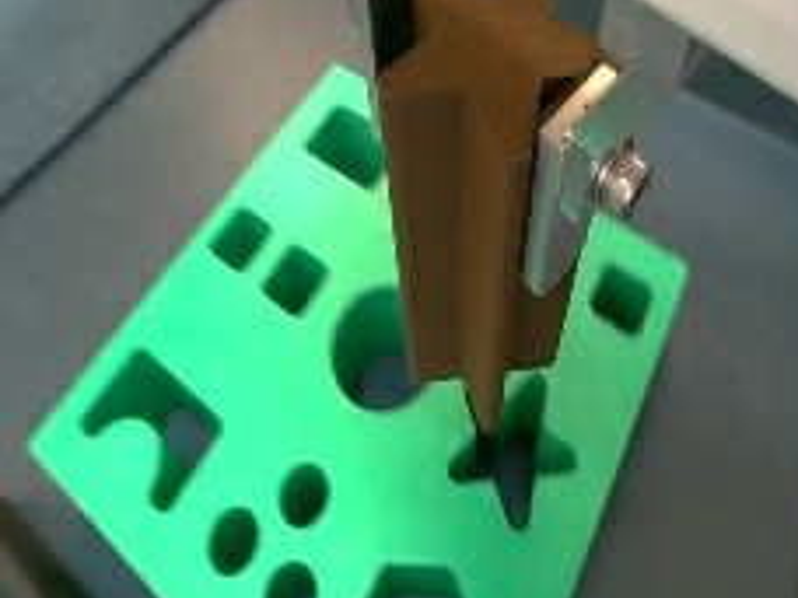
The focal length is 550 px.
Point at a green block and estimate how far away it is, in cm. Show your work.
Pixel: (225, 445)
Edges: (141, 307), (583, 556)
Size in pixels = √((583 - 141)² + (556 - 307)²) = 507 px
Actual size ≈ 22.9 cm
Distance = focal length × actual size / size in pixels = 550 × 22.9 / 507 = 24.8 cm
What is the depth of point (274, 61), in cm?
42.8
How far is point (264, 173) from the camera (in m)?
0.31
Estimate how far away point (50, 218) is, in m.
0.37
